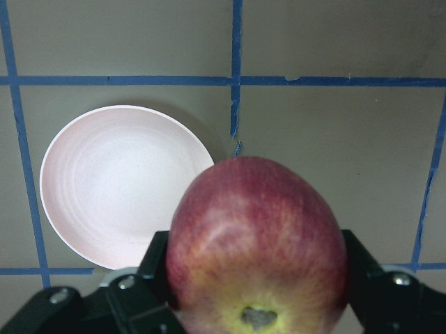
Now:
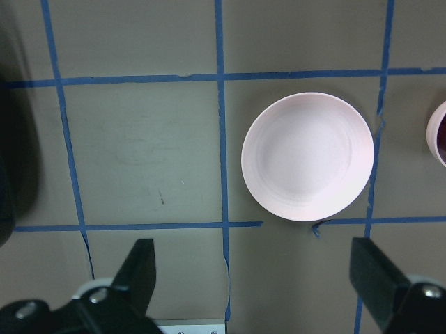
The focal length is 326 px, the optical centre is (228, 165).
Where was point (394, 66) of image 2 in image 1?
[249, 73]
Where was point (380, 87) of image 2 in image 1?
[231, 100]
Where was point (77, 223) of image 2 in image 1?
out of view
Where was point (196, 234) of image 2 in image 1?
[7, 285]
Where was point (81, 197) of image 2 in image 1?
out of view
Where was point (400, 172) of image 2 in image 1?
hidden
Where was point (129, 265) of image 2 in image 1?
on the gripper
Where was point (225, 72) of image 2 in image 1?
[19, 74]
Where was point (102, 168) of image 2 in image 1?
out of view
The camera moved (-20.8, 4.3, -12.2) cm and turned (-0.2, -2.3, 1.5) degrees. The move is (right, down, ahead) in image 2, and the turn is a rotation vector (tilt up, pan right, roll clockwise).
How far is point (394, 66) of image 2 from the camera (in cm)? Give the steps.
In image 1: (249, 73)
Lens distortion: small
Without the rotation = (249, 73) rotated by (0.2, 2.3, -1.5) degrees = (260, 71)
Parallax in x = 260 − 394 = -134 px
Pixels from centre = 260 − 228 = 32 px
Depth = (focal length × move right − pixels from centre × move ahead) ÷ parallax = (326 × (-20.8) − 32 × (-12.2)) ÷ (-134) = (-6780.8 − (-390.4)) ÷ (-134) = -6390.4 ÷ (-134) = 47.7 cm
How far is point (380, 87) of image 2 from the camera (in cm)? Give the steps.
In image 1: (231, 100)
Lens distortion: small
Without the rotation = (231, 100) rotated by (0.2, 2.3, -1.5) degrees = (242, 99)
Parallax in x = 242 − 380 = -138 px
Pixels from centre = 242 − 228 = 14 px
Depth = (focal length × move right − pixels from centre × move ahead) ÷ parallax = (326 × (-20.8) − 14 × (-12.2)) ÷ (-138) = (-6780.8 − (-170.8)) ÷ (-138) = -6610 ÷ (-138) = 47.9 cm
